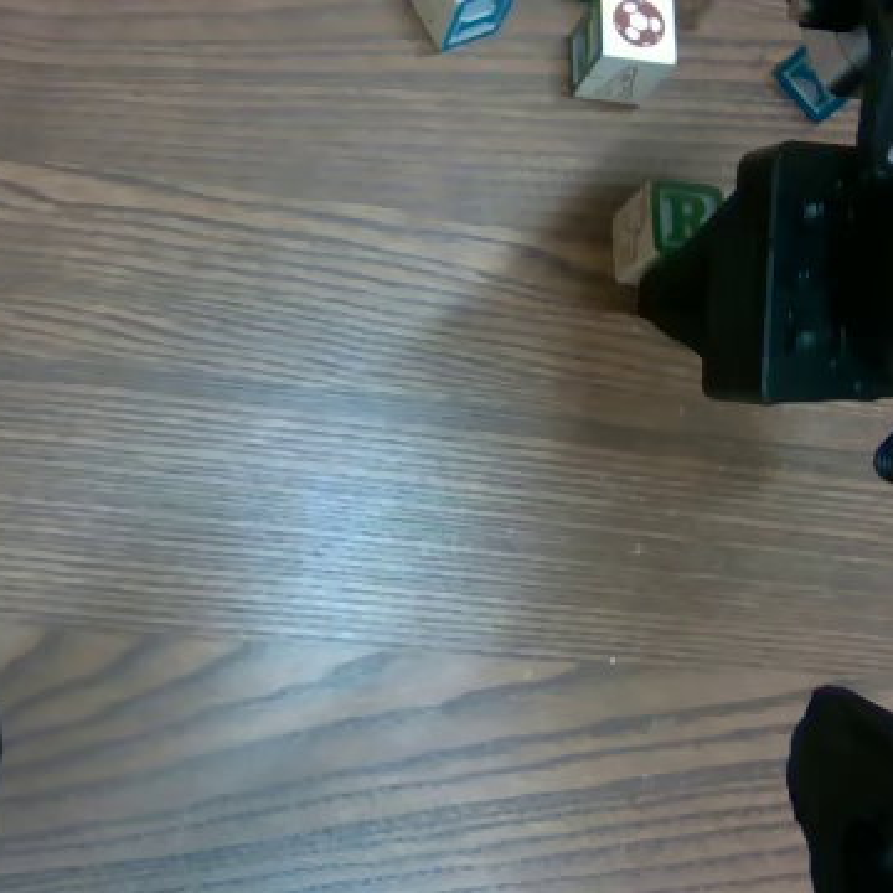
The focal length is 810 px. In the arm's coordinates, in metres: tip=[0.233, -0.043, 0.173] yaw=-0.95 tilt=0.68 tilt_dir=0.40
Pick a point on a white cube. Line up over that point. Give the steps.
White cube: at (623, 38)
Spot straight below the gripper: (262, 655)
Gap right in the picture ~ 0.126 m
Gap up in the picture ~ 0.231 m
Picture right, in the arm's axes = (cos(yaw), sin(yaw)) = (cos(-0.95), sin(-0.95)) = (0.582, -0.813)
Picture up, in the arm's axes = (-sin(yaw), cos(yaw)) = (0.813, 0.582)
Move = gap right * picture right + gap up * picture up = 0.126 * (0.582, -0.813) + 0.231 * (0.813, 0.582) = (0.261, 0.032) m
New position = tip + move = (0.233, -0.043) + (0.261, 0.032) = (0.494, -0.011) m
Distance to move = sqrt(0.261**2 + 0.032**2) = 0.263 m
Lined up before moving (within 0.02 m)? 0.263 >= 0.02, so no
